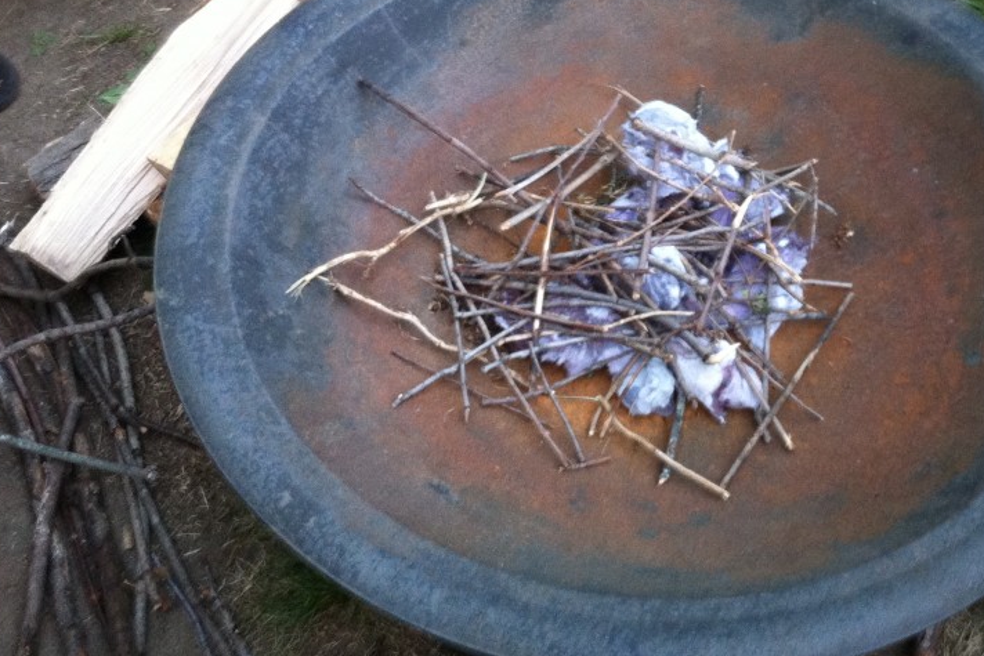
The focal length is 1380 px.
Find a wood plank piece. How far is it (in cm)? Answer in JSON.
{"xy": [149, 126], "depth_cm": 110.7}
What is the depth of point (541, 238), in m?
0.983
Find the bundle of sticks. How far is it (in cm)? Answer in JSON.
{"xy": [615, 281], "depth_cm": 94.4}
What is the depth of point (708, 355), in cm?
89.6
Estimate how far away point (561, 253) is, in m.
0.948
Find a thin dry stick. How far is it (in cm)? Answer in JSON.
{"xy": [394, 243], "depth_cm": 91.3}
